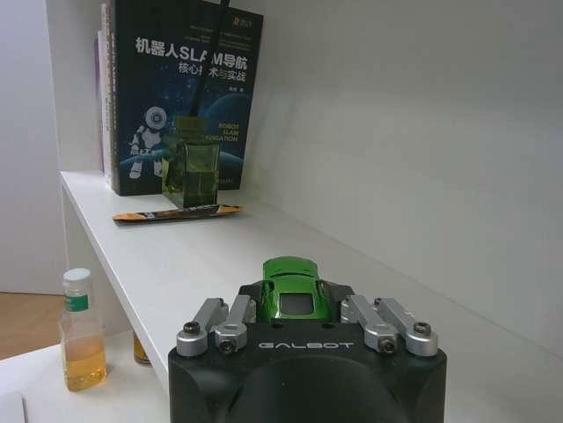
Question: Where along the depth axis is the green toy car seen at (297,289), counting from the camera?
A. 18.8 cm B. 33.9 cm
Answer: A

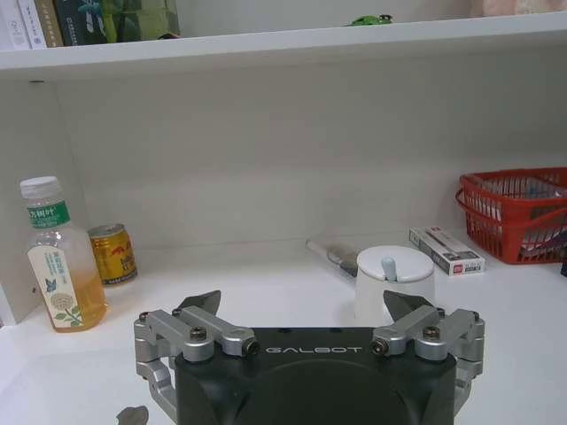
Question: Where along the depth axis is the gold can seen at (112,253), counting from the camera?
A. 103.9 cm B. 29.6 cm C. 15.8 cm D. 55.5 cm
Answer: D

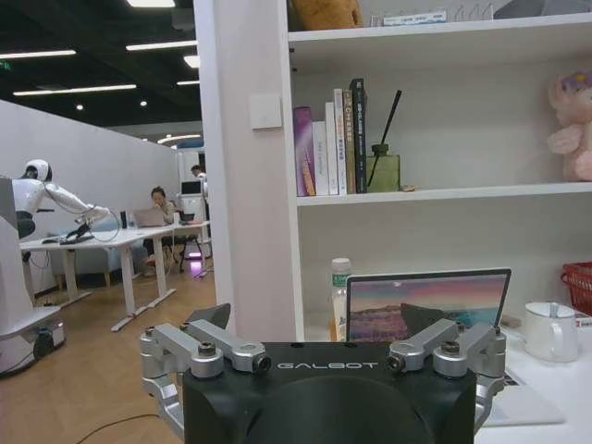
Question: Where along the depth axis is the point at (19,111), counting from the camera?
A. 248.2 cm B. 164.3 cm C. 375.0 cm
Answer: C

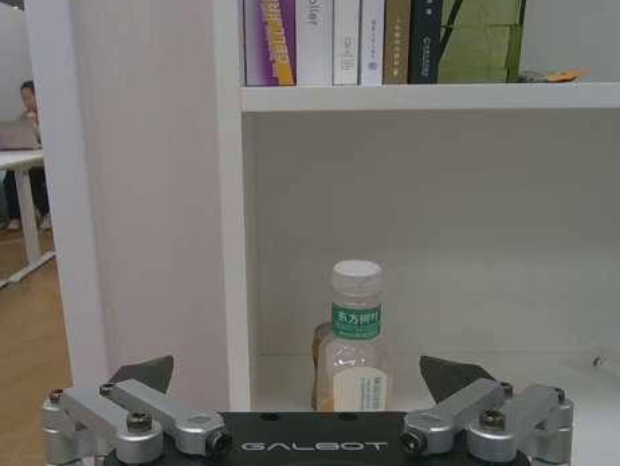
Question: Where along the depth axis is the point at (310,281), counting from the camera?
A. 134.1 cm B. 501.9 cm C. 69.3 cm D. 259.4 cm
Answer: C

